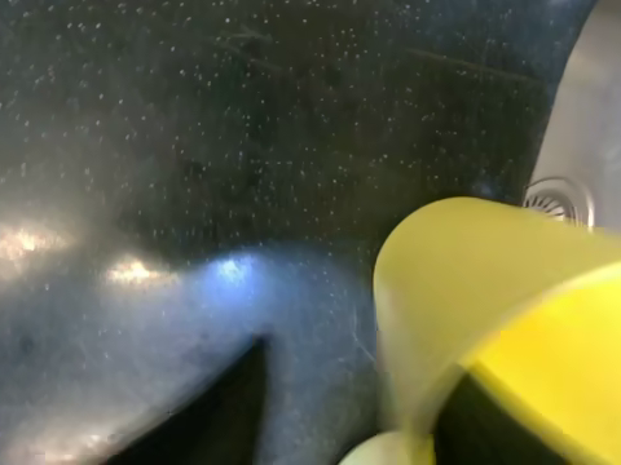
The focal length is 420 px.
The spot at pixel (305, 69) appears at a camera distance of 124 mm.
The scene depth at the spot at pixel (128, 412) is 140 mm.
A string stretched from the spot at pixel (128, 412) to the spot at pixel (66, 354) would measure 28 mm.
The range from the camera to the spot at pixel (66, 354) is 130 mm.
Of the spot at pixel (190, 110) and the spot at pixel (322, 309), the one with the larger depth is the spot at pixel (322, 309).
